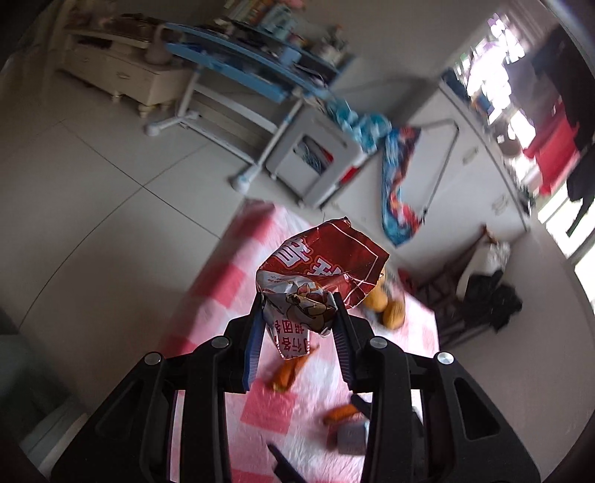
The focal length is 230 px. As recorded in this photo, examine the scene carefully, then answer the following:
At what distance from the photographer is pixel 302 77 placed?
0.68 meters

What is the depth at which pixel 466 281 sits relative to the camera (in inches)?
42.62

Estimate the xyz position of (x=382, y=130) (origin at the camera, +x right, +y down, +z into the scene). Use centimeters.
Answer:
(39.5, -50.8, 90.3)

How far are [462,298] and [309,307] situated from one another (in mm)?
1362

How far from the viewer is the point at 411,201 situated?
1128 mm

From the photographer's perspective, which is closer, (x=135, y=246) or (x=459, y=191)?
(x=135, y=246)

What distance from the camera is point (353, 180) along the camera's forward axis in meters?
1.15

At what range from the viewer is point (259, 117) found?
3.398 feet

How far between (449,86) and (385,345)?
1516mm

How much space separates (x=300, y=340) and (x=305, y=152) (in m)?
1.10

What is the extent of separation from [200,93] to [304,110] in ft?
2.52

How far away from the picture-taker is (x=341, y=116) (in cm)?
91.7

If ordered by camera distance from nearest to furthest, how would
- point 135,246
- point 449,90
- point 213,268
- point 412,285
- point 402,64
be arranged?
point 213,268 → point 135,246 → point 449,90 → point 402,64 → point 412,285

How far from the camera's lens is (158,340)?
0.50 metres

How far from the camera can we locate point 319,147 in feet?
3.44

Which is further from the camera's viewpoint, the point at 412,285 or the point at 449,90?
the point at 412,285

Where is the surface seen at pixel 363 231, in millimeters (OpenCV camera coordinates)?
(401, -62, 1325)
